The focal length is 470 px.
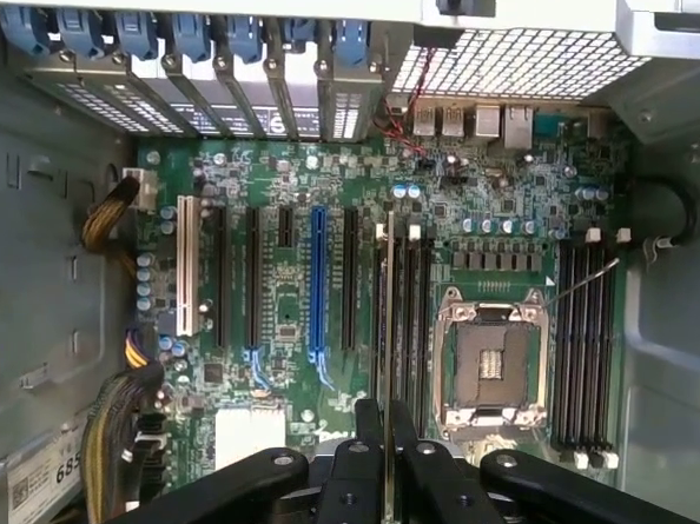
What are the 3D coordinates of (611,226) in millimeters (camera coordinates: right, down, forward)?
(175, -24, 310)

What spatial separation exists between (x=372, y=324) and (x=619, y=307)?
168 millimetres

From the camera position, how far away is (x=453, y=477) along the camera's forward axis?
9.2cm

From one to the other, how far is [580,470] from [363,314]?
0.181 metres

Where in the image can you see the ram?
(388, 314)

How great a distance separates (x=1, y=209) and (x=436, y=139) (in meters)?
0.235

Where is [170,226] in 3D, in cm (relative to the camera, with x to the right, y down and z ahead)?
(-11.2, -2.2, 28.7)

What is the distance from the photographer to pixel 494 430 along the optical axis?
306mm

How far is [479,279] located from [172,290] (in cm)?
19.9

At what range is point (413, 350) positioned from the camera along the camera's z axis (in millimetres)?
304

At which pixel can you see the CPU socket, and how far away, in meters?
(488, 360), 0.307 meters

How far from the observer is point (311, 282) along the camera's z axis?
0.958 feet

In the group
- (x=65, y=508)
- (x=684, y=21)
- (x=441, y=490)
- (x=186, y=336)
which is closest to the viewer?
(x=441, y=490)

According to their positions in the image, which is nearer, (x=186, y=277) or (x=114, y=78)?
(x=114, y=78)

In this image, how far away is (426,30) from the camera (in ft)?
0.514

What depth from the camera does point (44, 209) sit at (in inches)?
8.27

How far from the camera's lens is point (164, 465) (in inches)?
11.68

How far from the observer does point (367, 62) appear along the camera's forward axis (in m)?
0.189

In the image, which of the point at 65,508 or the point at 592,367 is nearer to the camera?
the point at 65,508
